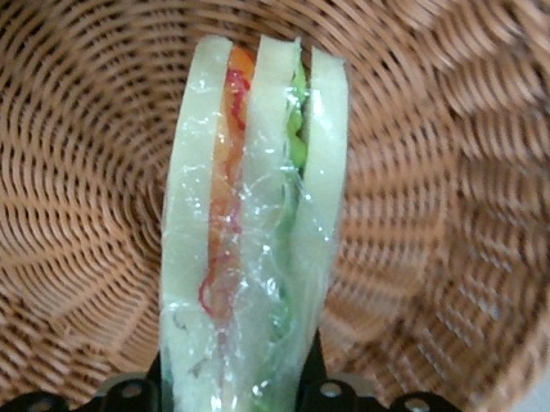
### Depth estimate for the sandwich @ (x=248, y=302), please. (in m) Round it.
Around 0.13 m.

### depth of point (x=387, y=19)
(in m) Round it.
Around 0.18 m.

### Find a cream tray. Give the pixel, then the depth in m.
No cream tray visible.

### Please estimate how far point (x=211, y=164) lies from point (x=441, y=9). (in m) Round it.
Around 0.10 m.

### What's the straight distance from the basket @ (x=37, y=171) over to point (x=267, y=308)? (in m) Round it.
Around 0.14 m.

